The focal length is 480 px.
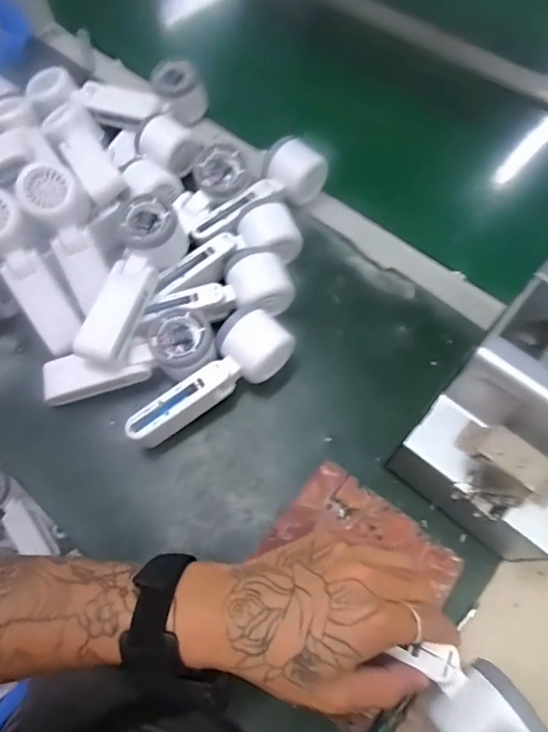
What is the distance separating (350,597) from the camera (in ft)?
0.886

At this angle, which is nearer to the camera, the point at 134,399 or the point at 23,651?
the point at 23,651

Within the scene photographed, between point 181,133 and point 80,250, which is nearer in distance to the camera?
point 80,250

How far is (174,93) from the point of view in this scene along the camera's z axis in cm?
58.7

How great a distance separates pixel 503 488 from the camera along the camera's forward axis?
0.334 meters

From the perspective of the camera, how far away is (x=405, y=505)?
420 millimetres

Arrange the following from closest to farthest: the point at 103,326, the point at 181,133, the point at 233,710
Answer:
the point at 233,710 → the point at 103,326 → the point at 181,133

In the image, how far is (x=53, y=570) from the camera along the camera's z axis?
0.301 meters

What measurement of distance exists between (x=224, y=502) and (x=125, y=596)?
0.139 metres

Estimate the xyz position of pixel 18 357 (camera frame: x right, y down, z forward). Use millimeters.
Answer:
(-256, -9, 480)

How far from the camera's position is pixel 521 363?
310 millimetres

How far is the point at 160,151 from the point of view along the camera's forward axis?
0.544 metres

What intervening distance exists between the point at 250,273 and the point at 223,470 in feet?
0.618

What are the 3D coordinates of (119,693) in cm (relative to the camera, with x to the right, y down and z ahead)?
(-15.2, 32.1, 47.0)

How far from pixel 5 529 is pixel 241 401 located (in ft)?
1.458

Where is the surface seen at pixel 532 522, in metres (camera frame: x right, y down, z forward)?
(0.179, 0.109, 0.333)

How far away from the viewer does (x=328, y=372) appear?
47.6 cm

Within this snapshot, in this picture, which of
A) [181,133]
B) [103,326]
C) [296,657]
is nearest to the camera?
[296,657]

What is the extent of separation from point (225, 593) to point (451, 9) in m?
1.303

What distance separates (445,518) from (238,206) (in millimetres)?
365

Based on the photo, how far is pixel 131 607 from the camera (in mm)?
282

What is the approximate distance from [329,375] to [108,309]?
21.8cm

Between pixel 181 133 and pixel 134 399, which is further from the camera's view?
pixel 181 133
